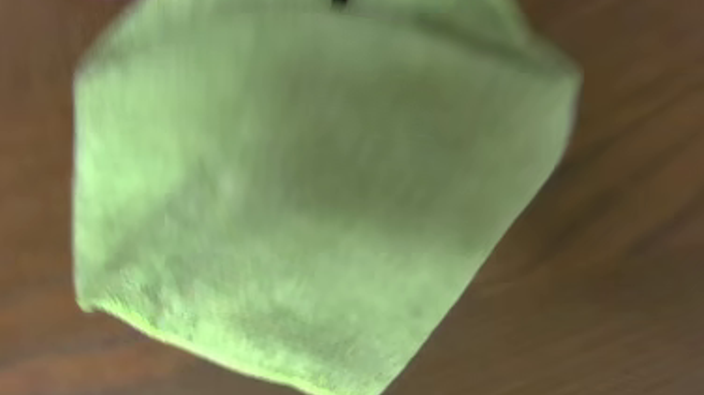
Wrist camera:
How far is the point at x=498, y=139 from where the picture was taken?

Relative to the camera, the point at x=498, y=139 sits at a depth of 224 millimeters.

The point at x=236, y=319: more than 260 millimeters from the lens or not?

no

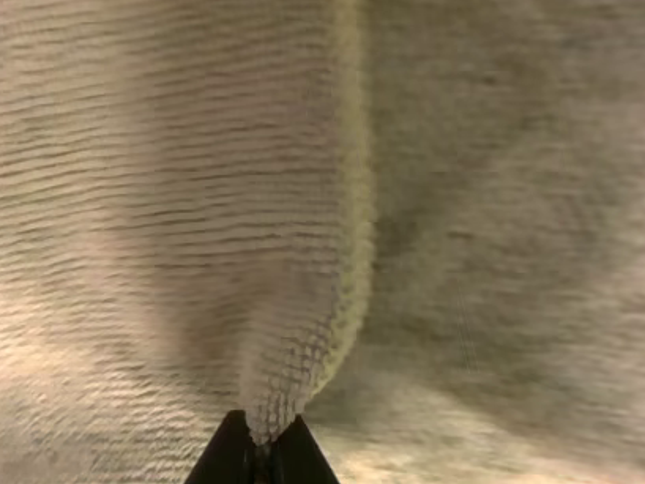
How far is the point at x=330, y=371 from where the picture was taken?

Relative to the camera, the point at x=330, y=371 sits at a depth of 92 millimeters.

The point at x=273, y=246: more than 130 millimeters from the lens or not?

no

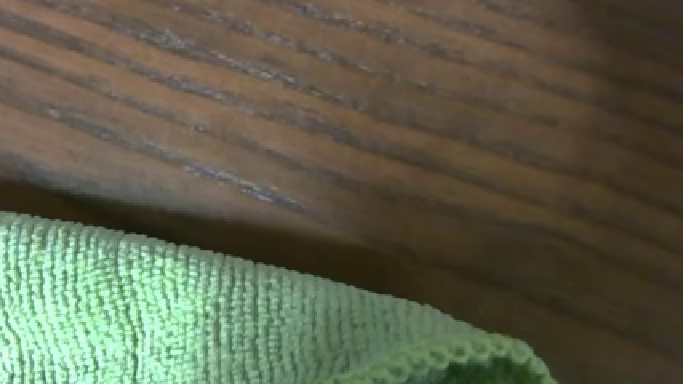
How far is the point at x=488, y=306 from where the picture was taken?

Relative to the camera, the point at x=488, y=306 sits at a depth of 96 millimeters.

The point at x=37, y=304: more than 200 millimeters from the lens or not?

no

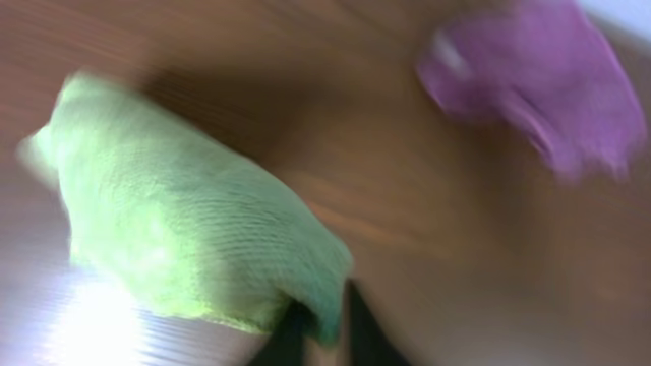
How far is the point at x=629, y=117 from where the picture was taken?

Relative to the camera, the point at x=629, y=117 sits at a depth of 396 millimeters.

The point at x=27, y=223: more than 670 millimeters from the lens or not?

no

